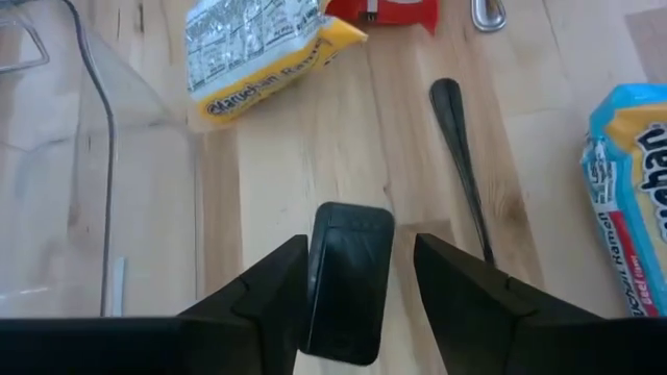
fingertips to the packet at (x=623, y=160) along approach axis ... 53 millimeters.
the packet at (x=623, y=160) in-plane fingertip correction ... 122 millimeters to the right, 16 millimeters up.
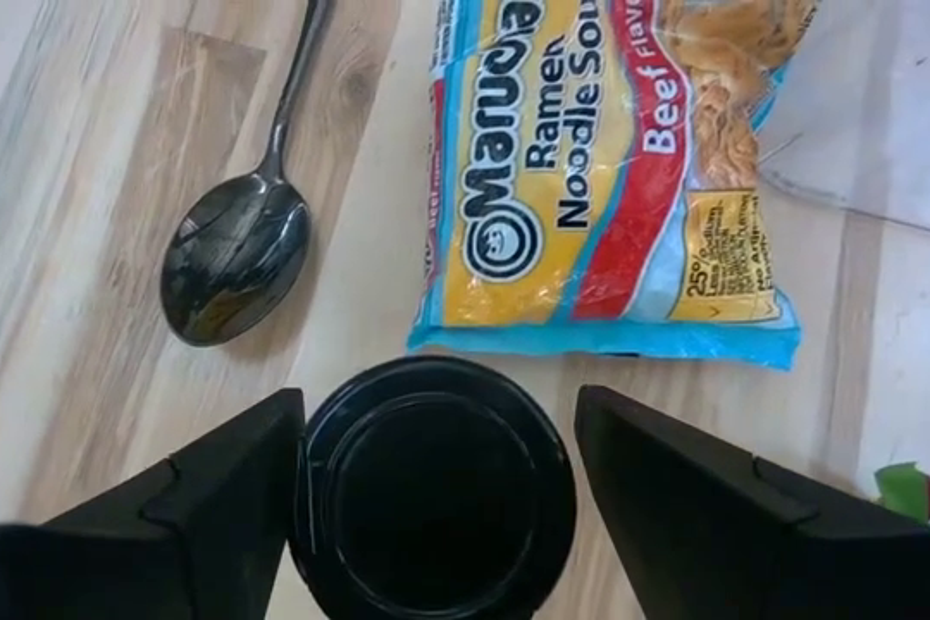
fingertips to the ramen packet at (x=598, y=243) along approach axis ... 57 millimeters.
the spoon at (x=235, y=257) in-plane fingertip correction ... 58 millimeters to the left, 16 millimeters up.
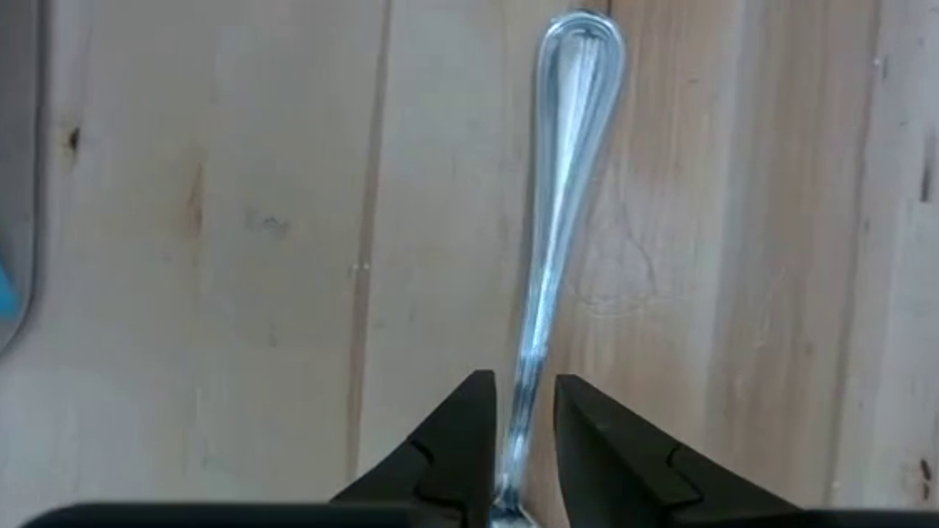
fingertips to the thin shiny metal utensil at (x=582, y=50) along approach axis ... 50 millimeters.
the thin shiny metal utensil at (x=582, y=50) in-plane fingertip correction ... 15 millimeters to the right, 67 millimeters up.
